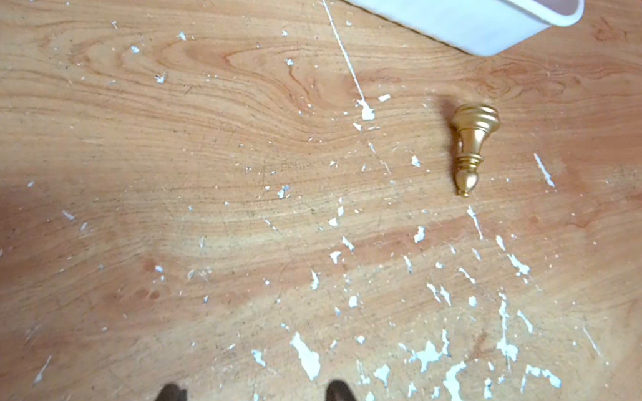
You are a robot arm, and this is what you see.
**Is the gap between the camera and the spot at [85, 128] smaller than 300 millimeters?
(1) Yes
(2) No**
1

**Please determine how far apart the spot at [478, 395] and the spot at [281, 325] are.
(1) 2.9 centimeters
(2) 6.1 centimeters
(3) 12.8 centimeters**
3

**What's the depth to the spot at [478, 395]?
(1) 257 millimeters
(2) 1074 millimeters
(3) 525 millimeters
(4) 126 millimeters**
1

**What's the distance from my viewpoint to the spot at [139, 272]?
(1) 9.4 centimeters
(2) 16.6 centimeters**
2

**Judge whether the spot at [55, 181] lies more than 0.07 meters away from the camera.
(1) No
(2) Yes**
2

